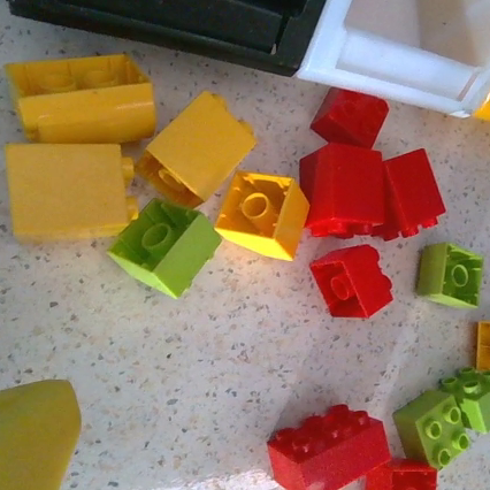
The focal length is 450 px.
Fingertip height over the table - 0.121 metres
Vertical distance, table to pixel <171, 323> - 0.000 metres
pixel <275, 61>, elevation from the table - 0.033 metres
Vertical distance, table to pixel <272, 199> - 0.016 metres
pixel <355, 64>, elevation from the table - 0.038 metres
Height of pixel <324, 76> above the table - 0.032 metres
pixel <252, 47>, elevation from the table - 0.034 metres
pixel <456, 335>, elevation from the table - 0.000 metres
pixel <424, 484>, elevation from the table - 0.022 metres
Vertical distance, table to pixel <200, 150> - 0.032 metres
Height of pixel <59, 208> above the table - 0.031 metres
